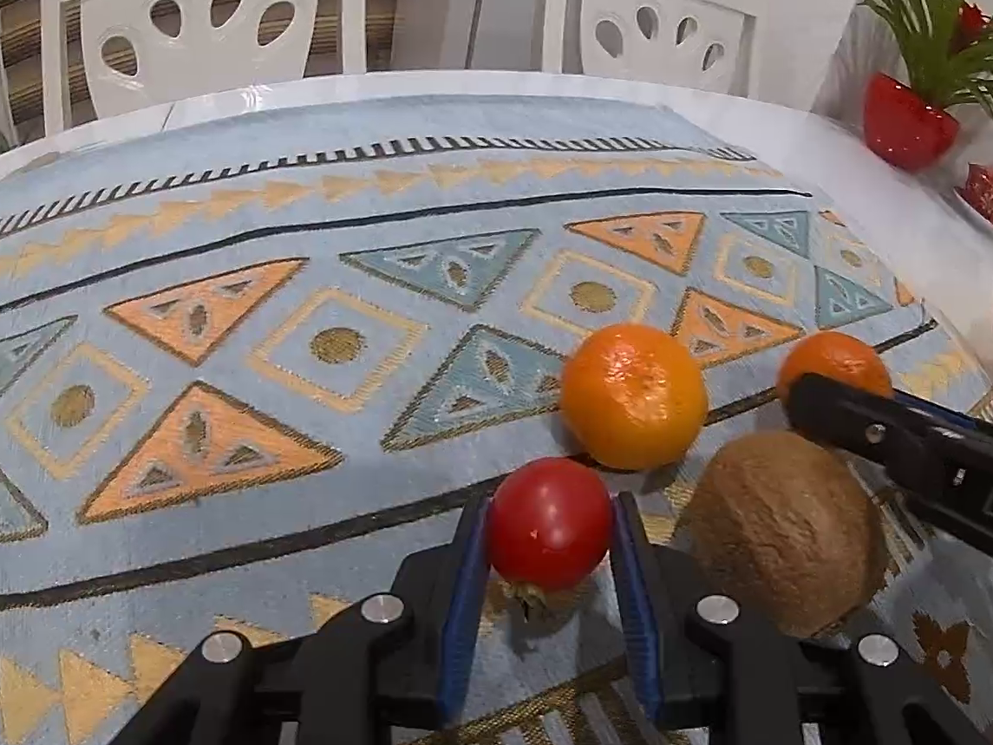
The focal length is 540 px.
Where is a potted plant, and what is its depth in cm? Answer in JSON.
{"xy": [939, 21], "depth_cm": 43.6}
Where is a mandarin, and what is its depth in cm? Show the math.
Pixel: (631, 385)
Endpoints: (618, 324), (647, 469)
Span in pixels = sqrt((647 - 618)^2 + (469 - 324)^2) = 148 px
True span ≈ 4.3 cm
Distance = focal length * true span / span in pixels = 540 * 4.3 / 148 = 15.7 cm
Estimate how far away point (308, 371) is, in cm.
16.0
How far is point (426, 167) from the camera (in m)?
0.250
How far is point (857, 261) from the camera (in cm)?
29.9
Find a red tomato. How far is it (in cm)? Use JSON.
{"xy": [549, 514], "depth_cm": 10.6}
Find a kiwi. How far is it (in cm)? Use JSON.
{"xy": [786, 530], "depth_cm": 11.0}
